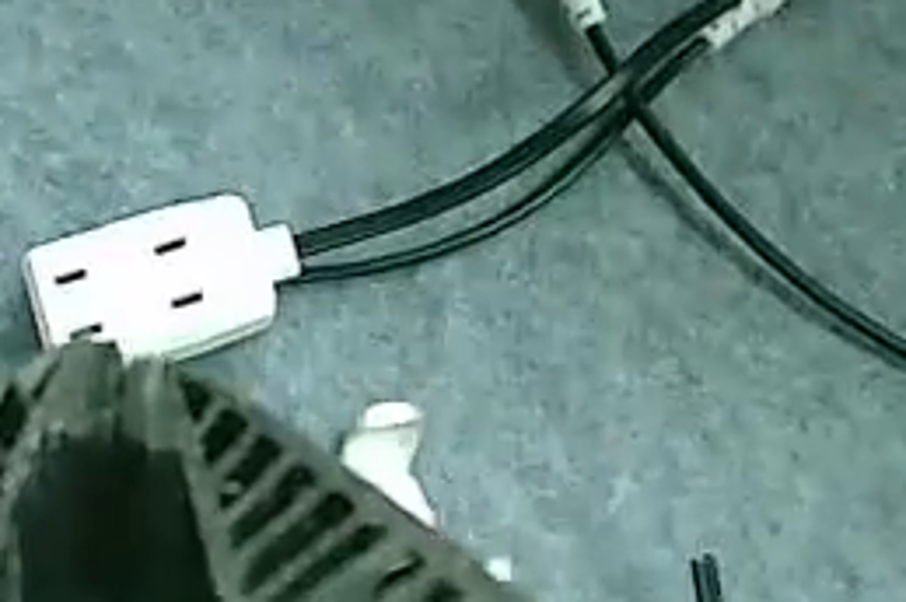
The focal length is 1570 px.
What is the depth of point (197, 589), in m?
0.10
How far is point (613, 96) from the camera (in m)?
0.36
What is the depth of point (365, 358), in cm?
35.3
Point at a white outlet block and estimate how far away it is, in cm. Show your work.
Location: (152, 274)
Edges: (35, 321), (294, 250)
Size in the image = sqrt((294 - 35)**2 + (321 - 250)**2) = 269 px
True size ~ 5.6 cm
Depth = focal length * true size / size in the image = 1570 * 5.6 / 269 = 32.7 cm
